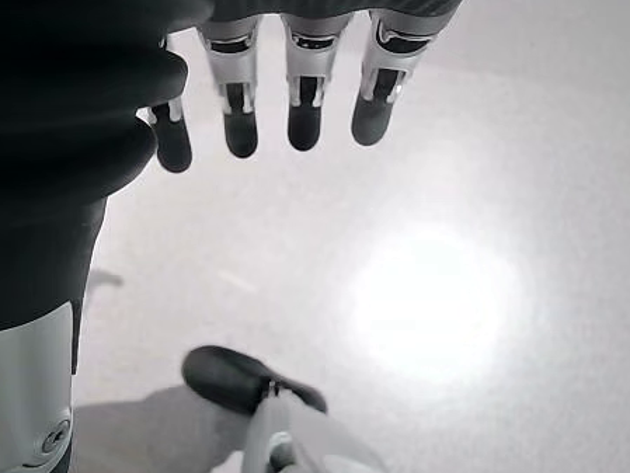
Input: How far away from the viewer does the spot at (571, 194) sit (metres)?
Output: 0.591 m, roughly.
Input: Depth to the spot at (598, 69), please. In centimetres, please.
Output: That's 61.0 cm.
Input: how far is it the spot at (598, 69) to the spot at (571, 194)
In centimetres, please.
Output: ~17.8 cm
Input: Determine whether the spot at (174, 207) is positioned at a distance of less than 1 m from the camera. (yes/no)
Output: Yes.
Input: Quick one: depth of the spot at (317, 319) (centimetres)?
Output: The spot at (317, 319) sits about 56.2 cm away.
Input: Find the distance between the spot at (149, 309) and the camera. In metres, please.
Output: Close to 0.552 m.
